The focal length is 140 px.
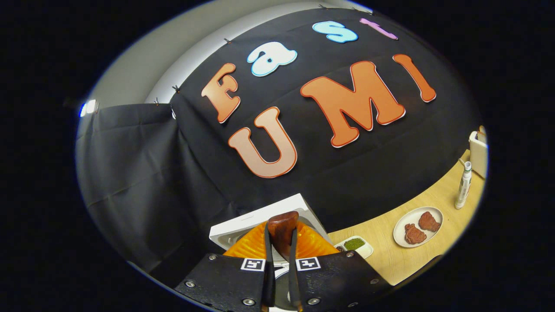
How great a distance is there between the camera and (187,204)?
0.556 meters

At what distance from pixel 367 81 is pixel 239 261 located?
2.073 feet

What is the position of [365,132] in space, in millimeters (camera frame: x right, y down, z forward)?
(329, -117, 440)

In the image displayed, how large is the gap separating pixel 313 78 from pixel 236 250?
0.590 m

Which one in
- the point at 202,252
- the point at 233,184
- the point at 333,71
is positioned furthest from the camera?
the point at 233,184

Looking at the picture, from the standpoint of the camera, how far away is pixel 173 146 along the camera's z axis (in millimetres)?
651

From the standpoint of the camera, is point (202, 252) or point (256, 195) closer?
point (202, 252)

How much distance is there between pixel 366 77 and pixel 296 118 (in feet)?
1.185

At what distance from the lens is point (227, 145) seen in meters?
0.702

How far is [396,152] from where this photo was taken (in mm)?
412

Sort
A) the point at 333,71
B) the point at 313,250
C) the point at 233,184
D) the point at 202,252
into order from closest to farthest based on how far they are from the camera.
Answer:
the point at 313,250 < the point at 333,71 < the point at 202,252 < the point at 233,184

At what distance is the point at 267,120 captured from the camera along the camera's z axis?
1.819 ft

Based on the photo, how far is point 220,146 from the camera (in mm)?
725

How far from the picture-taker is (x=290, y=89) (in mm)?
484

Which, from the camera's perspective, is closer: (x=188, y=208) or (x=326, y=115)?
(x=326, y=115)

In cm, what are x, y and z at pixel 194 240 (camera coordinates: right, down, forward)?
(-40.7, 44.1, 45.8)

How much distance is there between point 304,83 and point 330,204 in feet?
2.006

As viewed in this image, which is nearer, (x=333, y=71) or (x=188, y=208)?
(x=333, y=71)

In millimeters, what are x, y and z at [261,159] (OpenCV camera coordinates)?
(-83, -1, 638)

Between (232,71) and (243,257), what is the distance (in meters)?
0.779

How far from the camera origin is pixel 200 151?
2.438ft

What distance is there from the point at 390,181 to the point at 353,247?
349mm

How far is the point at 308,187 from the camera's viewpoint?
0.598 metres
